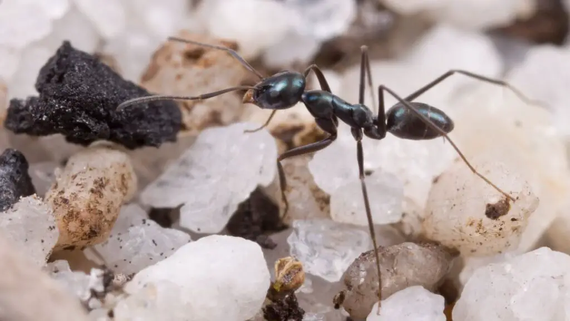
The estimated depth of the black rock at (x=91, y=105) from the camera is 0.02 m.
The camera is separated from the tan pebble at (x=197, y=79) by 0.03 m.
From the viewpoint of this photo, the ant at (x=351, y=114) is 0.03 m away.
